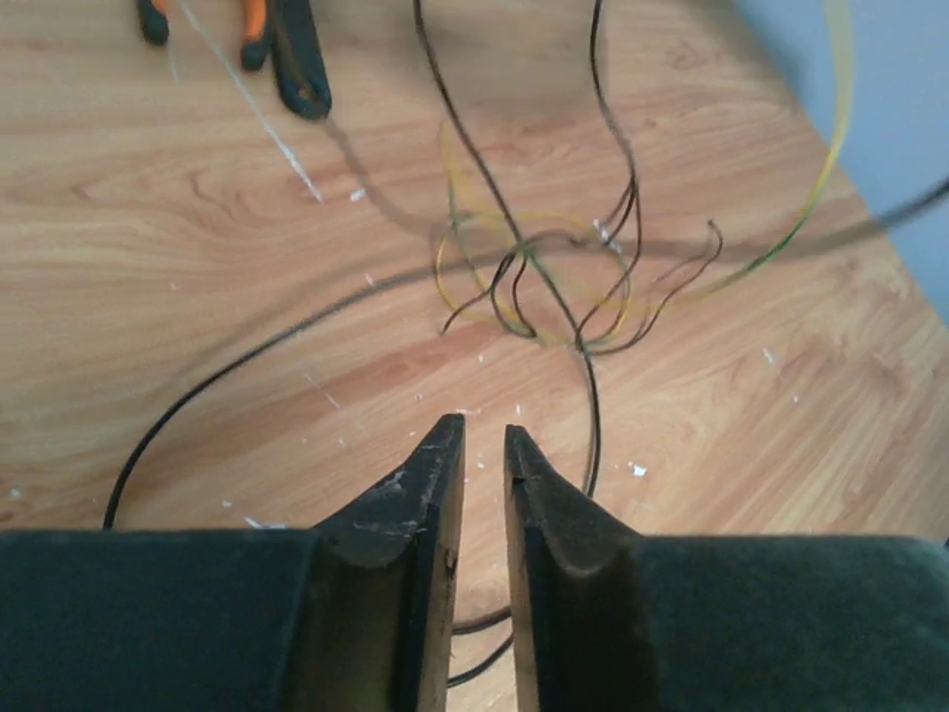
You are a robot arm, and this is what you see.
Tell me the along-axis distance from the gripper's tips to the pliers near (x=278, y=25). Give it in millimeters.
Around 221 millimeters forward.
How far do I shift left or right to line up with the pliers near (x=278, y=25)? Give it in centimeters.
Best guess: 10.5 centimeters to the left.
